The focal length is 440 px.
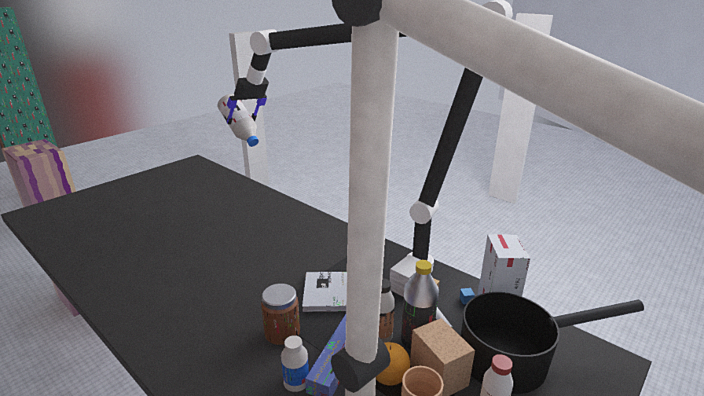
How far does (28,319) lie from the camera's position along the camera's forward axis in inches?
87.05

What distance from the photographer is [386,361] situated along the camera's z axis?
0.665 m

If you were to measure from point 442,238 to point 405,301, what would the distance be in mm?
2097

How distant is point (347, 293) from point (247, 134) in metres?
0.719

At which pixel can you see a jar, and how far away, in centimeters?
(280,313), 85.2 centimeters

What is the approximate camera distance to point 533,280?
8.197 ft

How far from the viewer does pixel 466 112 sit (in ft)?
2.922

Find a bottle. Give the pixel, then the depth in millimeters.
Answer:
(498, 378), 688 millimeters

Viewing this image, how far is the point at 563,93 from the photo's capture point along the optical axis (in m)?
0.308

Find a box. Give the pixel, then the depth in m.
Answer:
[443, 354], 0.756 m

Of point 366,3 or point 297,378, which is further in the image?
point 297,378

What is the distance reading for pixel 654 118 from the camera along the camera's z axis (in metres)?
0.276

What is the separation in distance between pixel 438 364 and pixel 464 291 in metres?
0.282

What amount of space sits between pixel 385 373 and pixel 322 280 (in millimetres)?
329

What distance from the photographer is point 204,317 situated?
3.180 feet

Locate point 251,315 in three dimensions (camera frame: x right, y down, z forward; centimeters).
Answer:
(-22.1, 25.9, 97.4)

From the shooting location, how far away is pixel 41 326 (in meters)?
2.167

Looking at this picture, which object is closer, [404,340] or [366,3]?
[366,3]

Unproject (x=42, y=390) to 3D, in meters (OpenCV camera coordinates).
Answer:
(-1.287, 0.801, 1.834)
